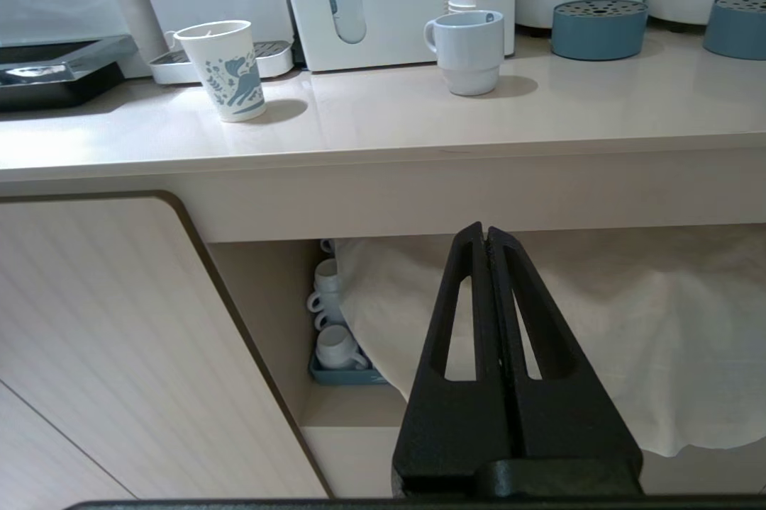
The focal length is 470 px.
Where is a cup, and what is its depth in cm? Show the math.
Position in the image: (464, 34)
Edge pixels: (435, 53), (503, 53)
Apparent size = 503 - 435 = 68 px
Real size ~ 7.5 cm
Distance from the camera = focal length * real size / apparent size = 470 * 7.5 / 68 = 51.8 cm
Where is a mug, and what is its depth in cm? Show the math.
Position in the image: (339, 356)
Edge pixels: (342, 326), (342, 369)
Apparent size = 369 - 326 = 43 px
Real size ~ 7.5 cm
Distance from the camera = focal length * real size / apparent size = 470 * 7.5 / 43 = 82.0 cm
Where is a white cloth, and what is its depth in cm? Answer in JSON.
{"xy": [667, 292], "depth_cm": 68.7}
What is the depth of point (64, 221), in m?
0.500
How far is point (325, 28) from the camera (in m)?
0.600
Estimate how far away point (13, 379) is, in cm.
69.9
